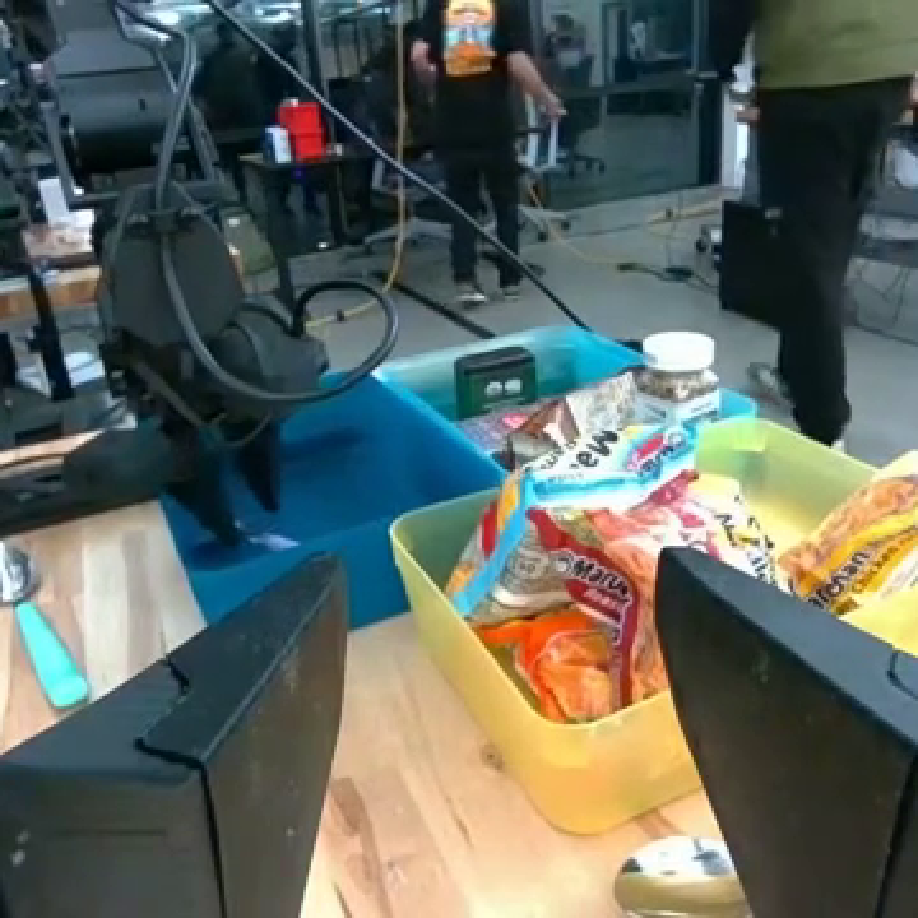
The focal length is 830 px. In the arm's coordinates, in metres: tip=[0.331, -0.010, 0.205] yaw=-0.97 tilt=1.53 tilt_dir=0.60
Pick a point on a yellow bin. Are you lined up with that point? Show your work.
Yellow bin: at (605, 768)
Going straight down, the gripper lands: below the picture
Gap right in the picture: about 0.028 m
Gap up in the picture: about 0.149 m
Picture right, in the arm's axes = (cos(yaw), sin(yaw)) = (cos(-0.97), sin(-0.97)) = (0.565, -0.825)
Picture up, in the arm's axes = (-sin(yaw), cos(yaw)) = (0.825, 0.565)
Move = gap right * picture right + gap up * picture up = 0.028 * (0.565, -0.825) + 0.149 * (0.825, 0.565) = (0.139, 0.061) m
New position = tip + move = (0.331, -0.010) + (0.139, 0.061) = (0.470, 0.051) m
Length of the move = sqrt(0.139^2 + 0.061^2) = 0.152 m
Lined up (within 0.02 m)? 0.152 >= 0.02, so no
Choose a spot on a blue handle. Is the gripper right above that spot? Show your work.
Blue handle: at (54, 666)
Going straight down, the gripper lands: below the picture
Gap right in the picture: about -0.248 m
Gap up in the picture: about 0.277 m
Picture right, in the arm's axes = (cos(yaw), sin(yaw)) = (cos(-0.97), sin(-0.97)) = (0.565, -0.825)
Picture up, in the arm's axes = (-sin(yaw), cos(yaw)) = (0.825, 0.565)
Move = gap right * picture right + gap up * picture up = -0.248 * (0.565, -0.825) + 0.277 * (0.825, 0.565) = (0.088, 0.361) m
New position = tip + move = (0.331, -0.010) + (0.088, 0.361) = (0.419, 0.351) m
Length of the move = sqrt(0.088^2 + 0.361^2) = 0.372 m
Lined up (within 0.02 m)? 0.372 >= 0.02, so no
